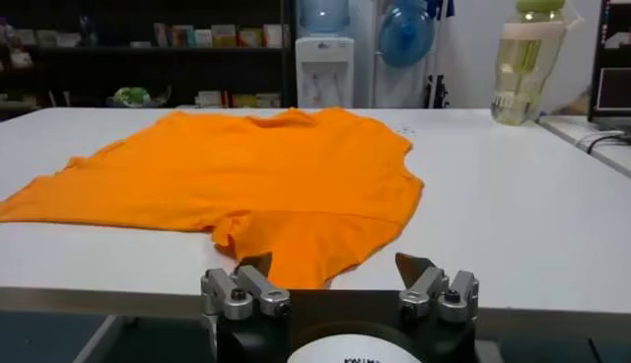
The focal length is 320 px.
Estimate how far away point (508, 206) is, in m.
0.396
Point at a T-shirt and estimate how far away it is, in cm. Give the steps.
Position in the image: (247, 181)
Edge pixels: (8, 198), (420, 198)
Size in the image = 420 − 8 = 412 px
Actual size ≈ 54.2 cm
Distance from the camera = focal length × actual size / size in the image = 320 × 54.2 / 412 = 42.1 cm
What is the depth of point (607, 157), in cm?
50.2
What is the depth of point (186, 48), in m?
1.794
